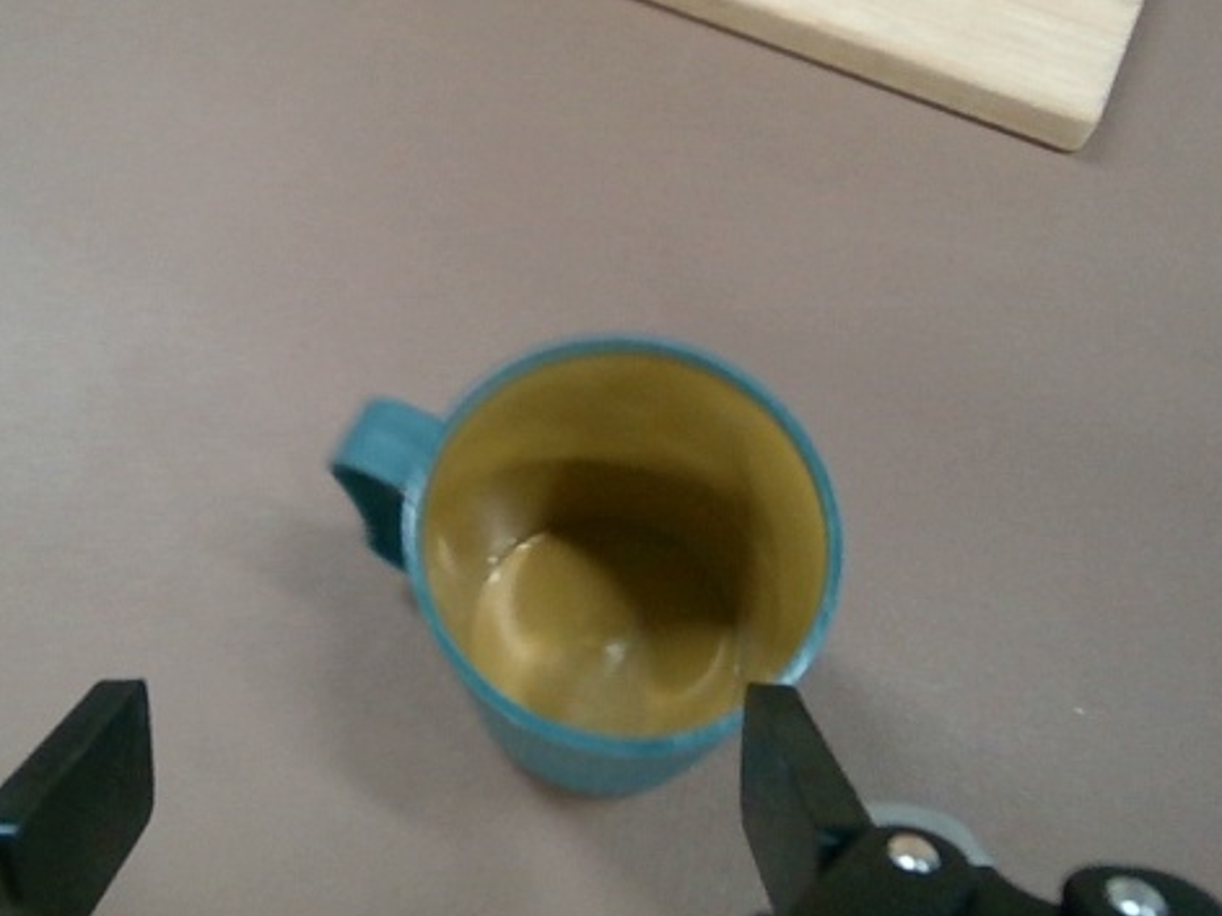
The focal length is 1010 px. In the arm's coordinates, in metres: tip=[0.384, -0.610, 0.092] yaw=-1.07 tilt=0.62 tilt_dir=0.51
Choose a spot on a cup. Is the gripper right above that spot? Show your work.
Cup: pixel (613, 530)
Spot straight below the gripper: (478, 818)
Gap right in the image ≈ 0.038 m
Gap up in the image ≈ 0.072 m
Image right, in the arm's axes = (cos(yaw), sin(yaw)) = (cos(-1.07), sin(-1.07)) = (0.480, -0.877)
Image up, in the arm's axes = (-sin(yaw), cos(yaw)) = (0.877, 0.480)
Move = gap right × image right + gap up × image up = 0.038 × (0.480, -0.877) + 0.072 × (0.877, 0.480) = (0.081, 0.001) m
Goal = tip + move = (0.384, -0.610) + (0.081, 0.001) = (0.465, -0.609) m
Distance to move = √(0.081² + 0.001²) = 0.081 m
Lined up (within 0.02 m)? 0.081 ≥ 0.02, so no
